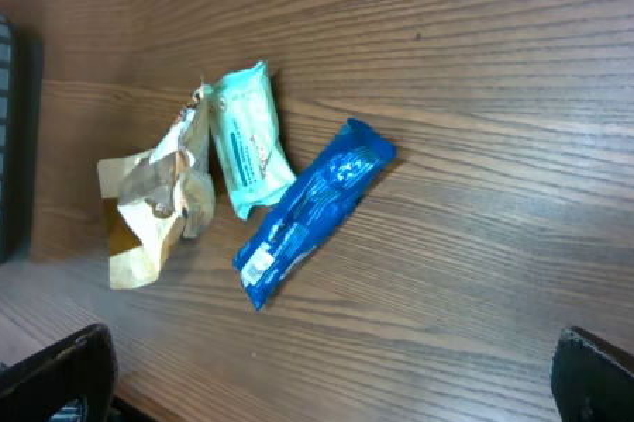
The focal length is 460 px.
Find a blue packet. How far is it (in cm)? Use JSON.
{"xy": [321, 199], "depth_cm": 35.2}
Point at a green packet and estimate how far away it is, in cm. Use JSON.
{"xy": [258, 173], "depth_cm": 40.2}
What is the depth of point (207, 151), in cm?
42.4
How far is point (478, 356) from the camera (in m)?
0.33
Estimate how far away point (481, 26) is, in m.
0.33
